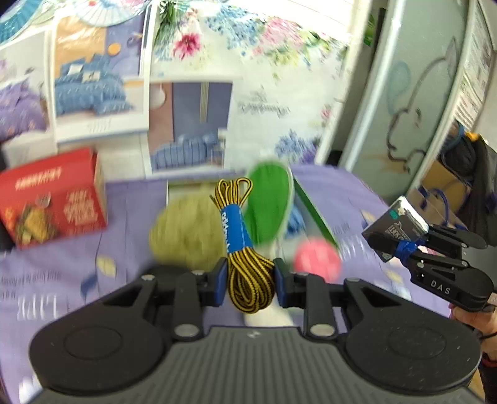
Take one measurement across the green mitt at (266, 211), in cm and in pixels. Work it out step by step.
True size ≈ 14.5 cm
Opposite edges: (262, 245), (274, 160)
Size in pixels = √((274 - 262)² + (245 - 160)²) = 86 px
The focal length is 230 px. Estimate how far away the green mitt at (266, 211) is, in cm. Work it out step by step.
Distance = focal length · true size / size in pixels = 230 · 14.5 / 86 = 38.8 cm
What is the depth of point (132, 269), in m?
0.333
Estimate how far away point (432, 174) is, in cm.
110.9
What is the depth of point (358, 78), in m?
0.648
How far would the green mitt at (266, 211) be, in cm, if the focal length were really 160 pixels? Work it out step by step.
Distance = focal length · true size / size in pixels = 160 · 14.5 / 86 = 27.0 cm
